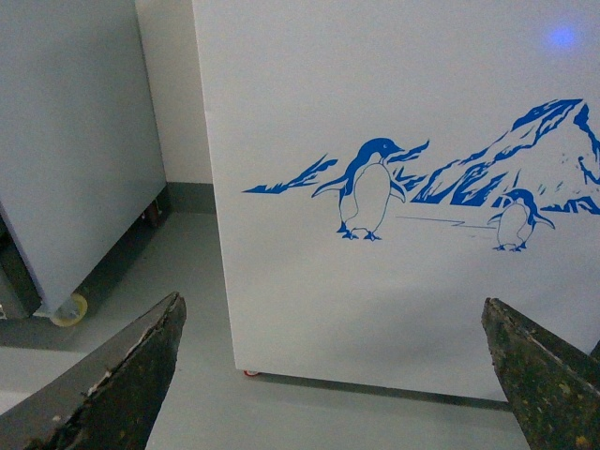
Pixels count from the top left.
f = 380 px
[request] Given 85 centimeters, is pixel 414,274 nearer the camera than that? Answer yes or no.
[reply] Yes
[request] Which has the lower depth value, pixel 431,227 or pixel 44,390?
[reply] Pixel 44,390
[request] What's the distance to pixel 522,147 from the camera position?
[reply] 36.7 centimeters
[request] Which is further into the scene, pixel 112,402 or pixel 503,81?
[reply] Pixel 503,81
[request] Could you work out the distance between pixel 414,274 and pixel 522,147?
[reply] 18.3 centimeters
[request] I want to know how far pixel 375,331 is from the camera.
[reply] 52.5 centimeters
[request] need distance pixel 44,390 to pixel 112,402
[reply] 1.1 centimeters
